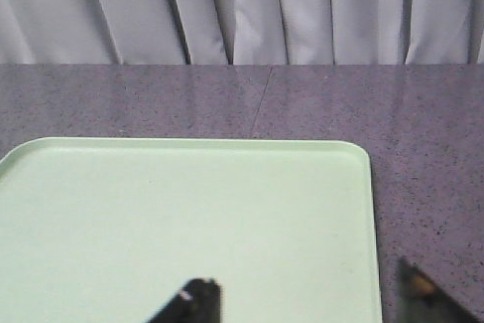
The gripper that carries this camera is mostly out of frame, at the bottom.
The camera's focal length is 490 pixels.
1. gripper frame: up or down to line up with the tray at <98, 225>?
down
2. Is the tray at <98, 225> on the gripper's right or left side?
left
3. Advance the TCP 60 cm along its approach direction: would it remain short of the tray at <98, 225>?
no
